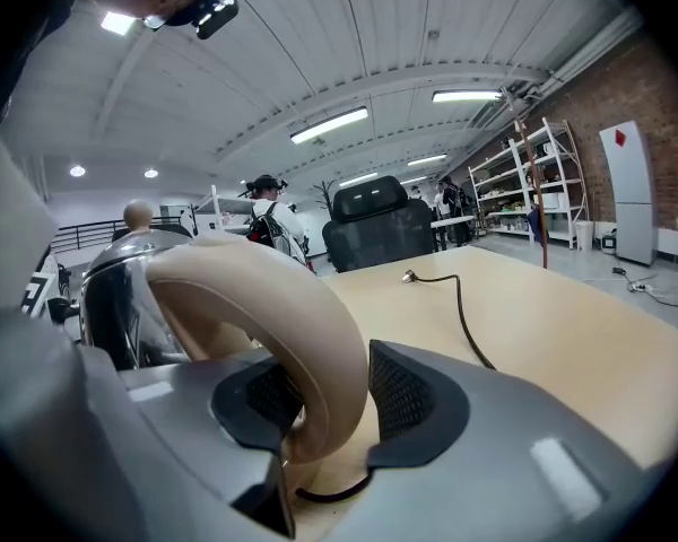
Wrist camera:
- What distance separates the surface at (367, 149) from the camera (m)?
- 2.49 metres
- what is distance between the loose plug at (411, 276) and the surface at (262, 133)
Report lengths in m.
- 2.09 metres
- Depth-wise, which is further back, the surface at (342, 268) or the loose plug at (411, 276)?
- the surface at (342, 268)
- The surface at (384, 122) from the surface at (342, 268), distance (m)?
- 2.55 metres
